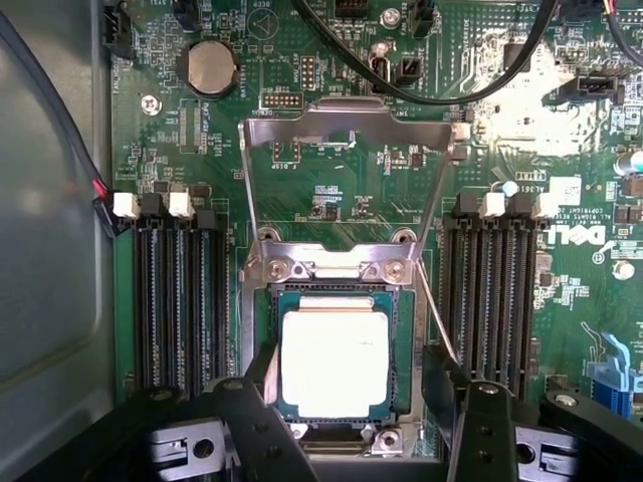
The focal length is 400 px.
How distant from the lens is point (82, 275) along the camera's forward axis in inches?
5.77

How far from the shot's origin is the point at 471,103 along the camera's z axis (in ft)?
0.528

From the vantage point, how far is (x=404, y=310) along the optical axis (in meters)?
0.163

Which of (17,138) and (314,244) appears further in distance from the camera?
(314,244)

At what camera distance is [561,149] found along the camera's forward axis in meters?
0.163

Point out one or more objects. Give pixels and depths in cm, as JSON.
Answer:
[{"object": "green board", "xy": [332, 196], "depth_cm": 16.3}, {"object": "cpu", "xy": [335, 363], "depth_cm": 15.8}, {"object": "socket", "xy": [406, 346], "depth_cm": 16.4}]

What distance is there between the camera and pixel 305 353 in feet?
0.519

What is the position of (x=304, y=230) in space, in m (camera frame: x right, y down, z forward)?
(-0.007, -0.006, 0.163)

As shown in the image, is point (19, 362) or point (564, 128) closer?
point (19, 362)

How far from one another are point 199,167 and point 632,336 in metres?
0.198

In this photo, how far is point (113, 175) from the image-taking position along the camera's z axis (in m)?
0.161

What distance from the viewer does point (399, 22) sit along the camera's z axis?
158 millimetres

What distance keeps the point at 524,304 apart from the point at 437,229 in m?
0.049

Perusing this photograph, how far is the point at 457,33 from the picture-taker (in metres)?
0.159

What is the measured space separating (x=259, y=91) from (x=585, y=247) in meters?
0.151

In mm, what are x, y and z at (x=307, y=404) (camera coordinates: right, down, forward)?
(-5, 64, 160)

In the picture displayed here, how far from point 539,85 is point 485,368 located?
0.119 m
